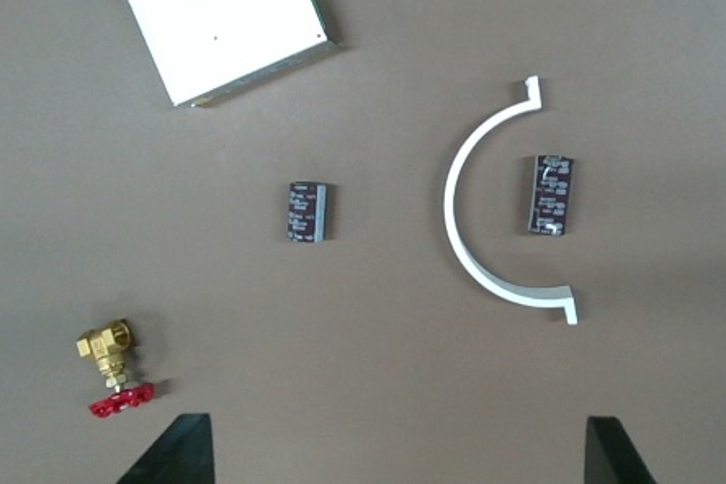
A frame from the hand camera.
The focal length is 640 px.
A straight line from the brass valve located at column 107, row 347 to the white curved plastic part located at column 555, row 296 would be 14.8 inches long.
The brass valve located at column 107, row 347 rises 1.0 inches from the table.
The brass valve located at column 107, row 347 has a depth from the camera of 20.8 inches.
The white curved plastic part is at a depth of 20.3 inches.
